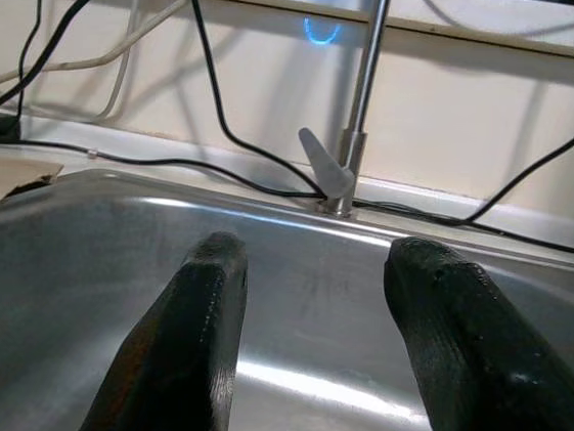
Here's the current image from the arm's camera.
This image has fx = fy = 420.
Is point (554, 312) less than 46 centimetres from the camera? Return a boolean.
true
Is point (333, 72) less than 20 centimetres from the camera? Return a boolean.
false
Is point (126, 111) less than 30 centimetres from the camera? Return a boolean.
false
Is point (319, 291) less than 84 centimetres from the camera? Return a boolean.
true
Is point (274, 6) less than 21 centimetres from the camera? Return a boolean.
false
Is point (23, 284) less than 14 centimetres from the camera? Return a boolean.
false
